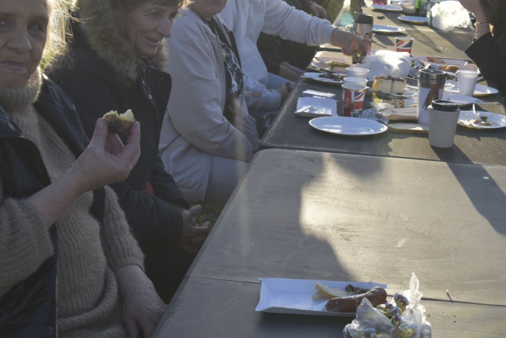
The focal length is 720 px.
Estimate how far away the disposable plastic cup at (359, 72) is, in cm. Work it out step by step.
Opposite edges: (346, 69), (369, 73)
Physical size ≈ 10.4 cm
Size in pixels = √((369 − 346)² + (73 − 69)²) = 23 px
Distance from the camera = focal length × physical size ÷ size in pixels = 720 × 10.4 ÷ 23 = 325.6 cm
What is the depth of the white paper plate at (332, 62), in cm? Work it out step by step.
Opposite edges: (312, 60), (351, 63)
Physical size ≈ 21.8 cm
Size in pixels = √((351 − 312)² + (63 − 60)²) = 39 px
Distance from the camera = focal length × physical size ÷ size in pixels = 720 × 21.8 ÷ 39 = 402.5 cm
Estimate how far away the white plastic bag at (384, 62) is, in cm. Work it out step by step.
Opposite edges: (362, 64), (411, 62)
Physical size ≈ 23.7 cm
Size in pixels = √((411 − 362)² + (64 − 62)²) = 49 px
Distance from the camera = focal length × physical size ÷ size in pixels = 720 × 23.7 ÷ 49 = 348.2 cm
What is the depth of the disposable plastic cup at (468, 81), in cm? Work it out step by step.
Opposite edges: (467, 69), (467, 96)
Physical size ≈ 12.3 cm
Size in pixels = 96 − 69 = 27 px
Distance from the camera = focal length × physical size ÷ size in pixels = 720 × 12.3 ÷ 27 = 328.0 cm
